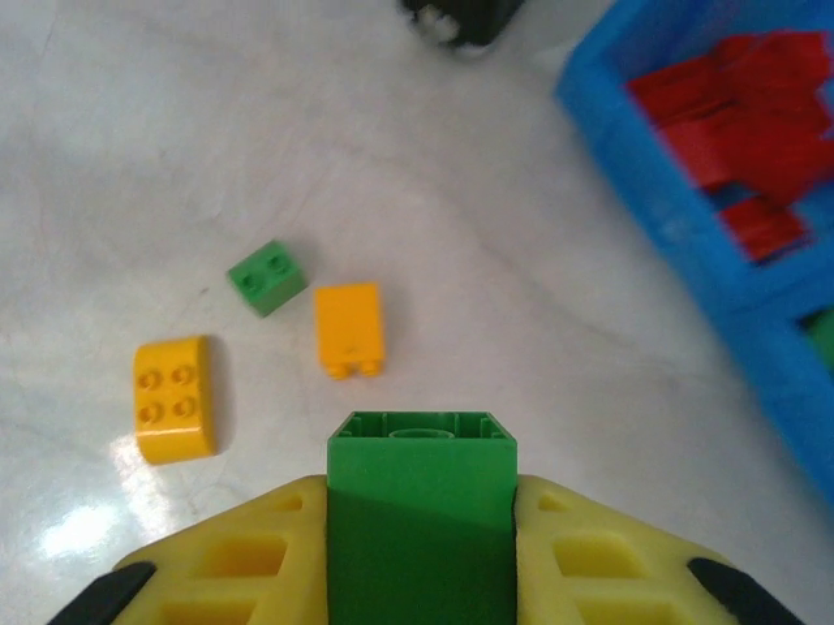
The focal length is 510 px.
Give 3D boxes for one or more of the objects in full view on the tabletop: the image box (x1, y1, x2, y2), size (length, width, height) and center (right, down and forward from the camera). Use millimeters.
- yellow toy block: [134, 336, 216, 464]; [59, 34, 22]; [-120, 44, 254] mm

